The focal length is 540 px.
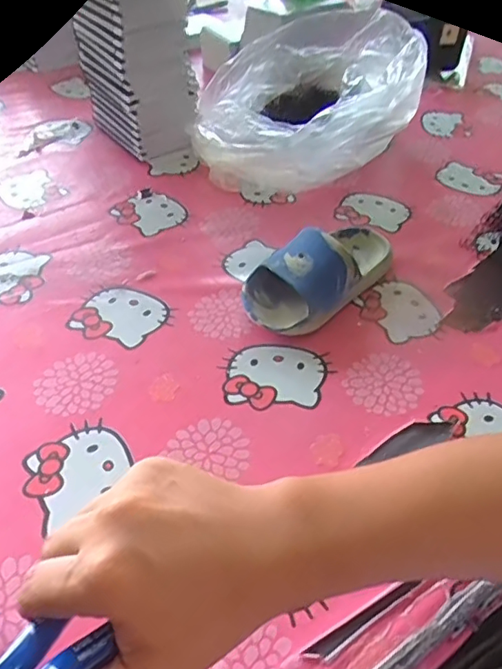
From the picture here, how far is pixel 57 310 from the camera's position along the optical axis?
1.679ft

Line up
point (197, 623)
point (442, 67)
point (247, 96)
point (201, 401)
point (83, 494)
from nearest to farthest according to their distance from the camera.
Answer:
1. point (197, 623)
2. point (83, 494)
3. point (201, 401)
4. point (247, 96)
5. point (442, 67)

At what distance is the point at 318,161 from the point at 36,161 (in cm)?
36.1

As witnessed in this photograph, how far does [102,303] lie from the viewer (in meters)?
0.52

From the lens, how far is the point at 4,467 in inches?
15.69

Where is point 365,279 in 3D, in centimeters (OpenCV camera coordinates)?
(11.1, -5.3, 52.0)

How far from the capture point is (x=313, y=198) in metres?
0.65

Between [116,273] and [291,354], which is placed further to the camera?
[116,273]

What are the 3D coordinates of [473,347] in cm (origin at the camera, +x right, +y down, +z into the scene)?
(20.0, 1.1, 48.5)

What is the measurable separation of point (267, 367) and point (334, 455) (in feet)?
0.33

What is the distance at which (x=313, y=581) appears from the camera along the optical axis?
0.727 feet

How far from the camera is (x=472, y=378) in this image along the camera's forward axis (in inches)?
18.11

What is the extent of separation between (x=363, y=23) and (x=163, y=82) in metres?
0.28

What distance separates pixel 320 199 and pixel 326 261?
18.8 cm

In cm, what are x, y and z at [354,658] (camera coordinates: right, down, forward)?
(6.1, 18.9, 31.5)

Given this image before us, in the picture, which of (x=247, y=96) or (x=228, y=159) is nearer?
(x=228, y=159)

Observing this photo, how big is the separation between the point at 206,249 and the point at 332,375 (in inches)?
8.28

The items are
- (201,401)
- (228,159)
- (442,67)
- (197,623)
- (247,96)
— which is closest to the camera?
(197,623)

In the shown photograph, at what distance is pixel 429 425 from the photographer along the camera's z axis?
0.43 m

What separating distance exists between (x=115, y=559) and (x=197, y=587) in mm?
33

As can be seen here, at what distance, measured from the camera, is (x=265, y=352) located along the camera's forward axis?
47.6 cm

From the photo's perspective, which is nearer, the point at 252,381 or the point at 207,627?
the point at 207,627

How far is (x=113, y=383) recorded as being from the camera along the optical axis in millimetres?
453
